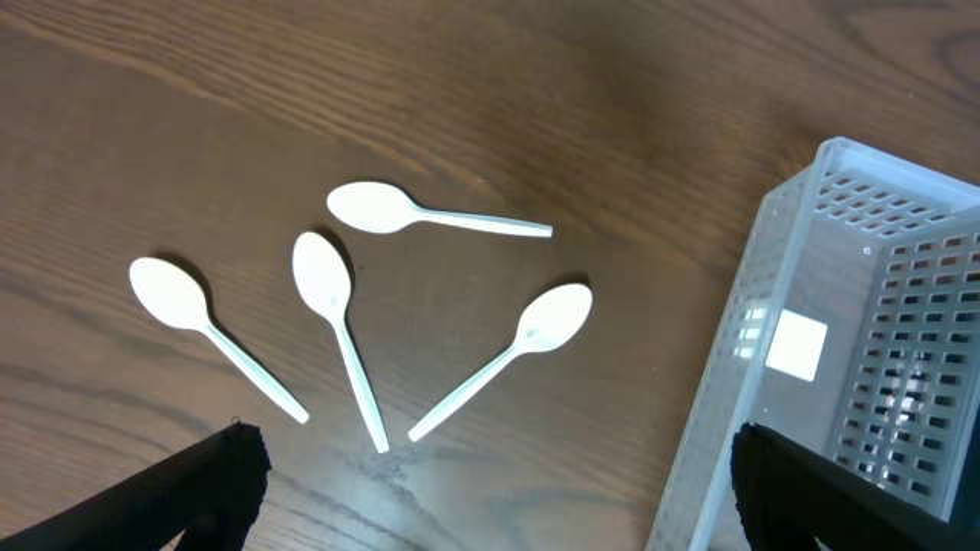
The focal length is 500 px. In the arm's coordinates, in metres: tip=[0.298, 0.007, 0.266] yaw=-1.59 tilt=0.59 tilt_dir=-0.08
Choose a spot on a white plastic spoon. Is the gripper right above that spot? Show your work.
White plastic spoon: pixel (322, 274)
Going straight down, the gripper lands at: (477, 371)
Gap right in the picture ≈ -0.115 m
Gap up in the picture ≈ 0.070 m
Picture right, in the arm's axes = (cos(yaw), sin(yaw)) = (cos(-1.59), sin(-1.59)) = (-0.019, -1.000)
Picture up, in the arm's axes = (-sin(yaw), cos(yaw)) = (1.000, -0.019)
Move = gap right * picture right + gap up * picture up = -0.115 * (-0.019, -1.000) + 0.070 * (1.000, -0.019) = (0.072, 0.114) m
New position = tip + move = (0.298, 0.007) + (0.072, 0.114) = (0.370, 0.121) m
Length of the move = sqrt(0.072^2 + 0.114^2) = 0.135 m
Lined up (within 0.02 m)? 0.135 >= 0.02, so no
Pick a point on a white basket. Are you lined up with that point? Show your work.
White basket: pixel (846, 221)
Going straight down, the gripper lands at: (477, 371)
Gap right in the picture ≈ 0.275 m
Gap up in the picture ≈ 0.113 m
Picture right, in the arm's axes = (cos(yaw), sin(yaw)) = (cos(-1.59), sin(-1.59)) = (-0.019, -1.000)
Picture up, in the arm's axes = (-sin(yaw), cos(yaw)) = (1.000, -0.019)
Move = gap right * picture right + gap up * picture up = 0.275 * (-0.019, -1.000) + 0.113 * (1.000, -0.019) = (0.108, -0.277) m
New position = tip + move = (0.298, 0.007) + (0.108, -0.277) = (0.406, -0.270) m
Length of the move = sqrt(0.108^2 + (-0.277)^2) = 0.297 m
Lined up (within 0.02 m)? 0.297 >= 0.02, so no
